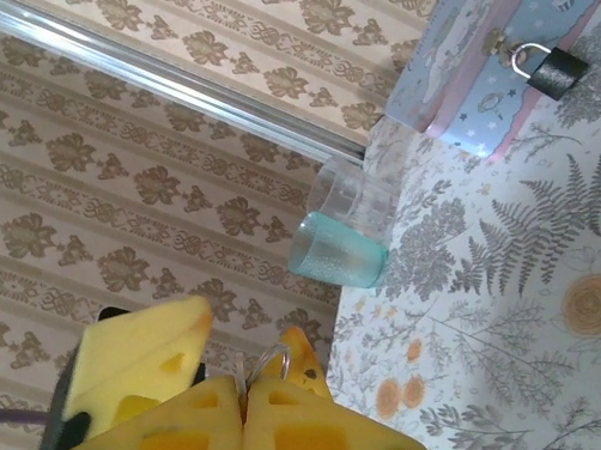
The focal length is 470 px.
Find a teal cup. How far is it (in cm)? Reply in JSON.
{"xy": [331, 251], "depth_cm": 52.3}
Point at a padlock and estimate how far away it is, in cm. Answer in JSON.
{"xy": [559, 71], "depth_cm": 35.8}
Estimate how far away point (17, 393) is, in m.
0.566
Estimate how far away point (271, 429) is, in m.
0.071
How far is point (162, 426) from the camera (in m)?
0.073
